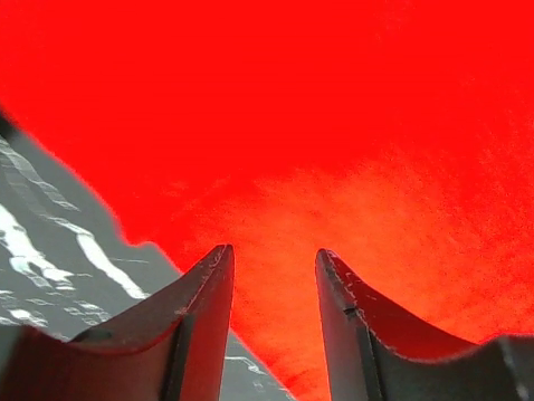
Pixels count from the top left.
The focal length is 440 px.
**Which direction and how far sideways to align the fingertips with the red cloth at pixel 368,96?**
right by 1.3 inches

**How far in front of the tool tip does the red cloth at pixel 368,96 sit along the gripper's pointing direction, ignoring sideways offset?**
2.1 inches

